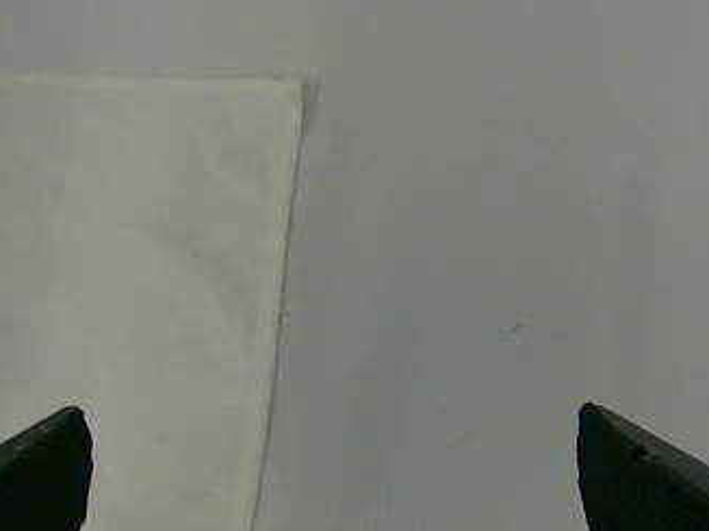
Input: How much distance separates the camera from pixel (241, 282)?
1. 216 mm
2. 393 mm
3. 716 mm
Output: 2. 393 mm
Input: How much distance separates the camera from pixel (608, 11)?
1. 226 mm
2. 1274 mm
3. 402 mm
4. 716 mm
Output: 3. 402 mm
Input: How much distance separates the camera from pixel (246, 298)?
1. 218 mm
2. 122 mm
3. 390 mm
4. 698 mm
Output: 3. 390 mm
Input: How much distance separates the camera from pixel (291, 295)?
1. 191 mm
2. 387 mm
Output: 2. 387 mm
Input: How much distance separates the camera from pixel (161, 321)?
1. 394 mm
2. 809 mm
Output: 1. 394 mm
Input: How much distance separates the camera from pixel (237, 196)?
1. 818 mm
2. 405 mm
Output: 2. 405 mm
